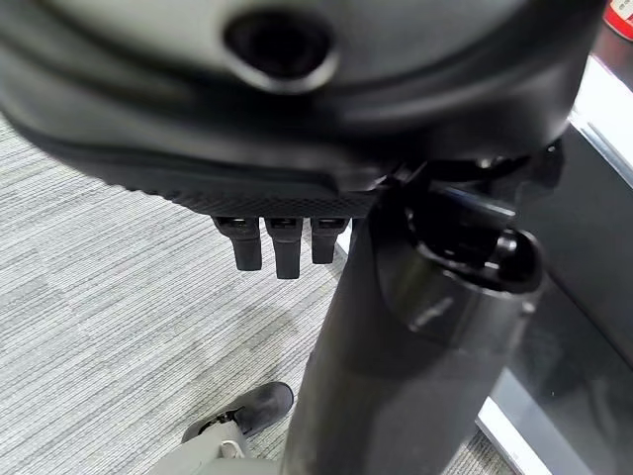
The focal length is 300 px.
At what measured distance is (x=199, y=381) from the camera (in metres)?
0.579

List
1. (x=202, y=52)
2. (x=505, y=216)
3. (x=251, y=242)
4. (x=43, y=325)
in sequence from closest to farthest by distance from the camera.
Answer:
(x=202, y=52)
(x=505, y=216)
(x=251, y=242)
(x=43, y=325)

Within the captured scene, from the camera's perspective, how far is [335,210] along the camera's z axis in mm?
90

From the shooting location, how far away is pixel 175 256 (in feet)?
2.079

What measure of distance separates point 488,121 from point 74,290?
2.474ft

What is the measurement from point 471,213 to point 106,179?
0.080 m

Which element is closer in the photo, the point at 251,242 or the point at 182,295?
the point at 251,242

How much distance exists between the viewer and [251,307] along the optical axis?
63.4cm

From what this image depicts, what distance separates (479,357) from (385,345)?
0.067 feet

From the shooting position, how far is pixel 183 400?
0.566 m

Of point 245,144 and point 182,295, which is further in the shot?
point 182,295

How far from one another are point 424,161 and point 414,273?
25 mm

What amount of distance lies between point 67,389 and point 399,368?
716mm

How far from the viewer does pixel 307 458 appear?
0.331 ft

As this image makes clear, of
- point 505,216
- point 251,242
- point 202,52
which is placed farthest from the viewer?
point 251,242

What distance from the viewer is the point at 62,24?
4.1 cm

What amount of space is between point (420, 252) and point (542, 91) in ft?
0.113

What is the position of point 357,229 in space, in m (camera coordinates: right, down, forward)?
(0.008, -0.006, 0.084)

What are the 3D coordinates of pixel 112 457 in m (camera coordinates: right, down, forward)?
(-0.385, 0.367, 0.523)

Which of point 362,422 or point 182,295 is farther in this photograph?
point 182,295

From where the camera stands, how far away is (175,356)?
583 millimetres

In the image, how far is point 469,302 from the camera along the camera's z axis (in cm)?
6.1

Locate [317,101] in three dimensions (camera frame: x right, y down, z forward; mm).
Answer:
(-2, -25, 51)
